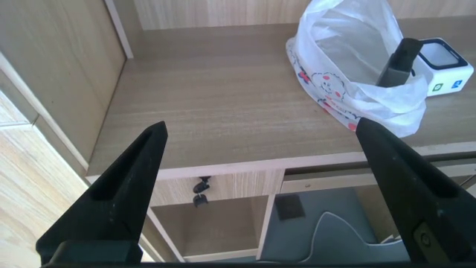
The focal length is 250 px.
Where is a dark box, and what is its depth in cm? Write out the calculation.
Pixel: (398, 63)
Edge pixels: (390, 58), (412, 69)
Apparent size = sqrt((412 - 390)^2 + (69 - 58)^2) = 25 px
True size: about 3.5 cm
Distance = focal length * true size / apparent size = 250 * 3.5 / 25 = 35.0 cm
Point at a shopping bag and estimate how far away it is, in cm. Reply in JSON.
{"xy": [327, 82], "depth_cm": 40.1}
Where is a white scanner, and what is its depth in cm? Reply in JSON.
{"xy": [446, 63], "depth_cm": 44.7}
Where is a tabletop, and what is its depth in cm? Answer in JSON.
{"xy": [223, 104], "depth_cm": 44.8}
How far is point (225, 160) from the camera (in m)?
0.369
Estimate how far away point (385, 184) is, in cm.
10.1
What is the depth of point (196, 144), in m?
0.389
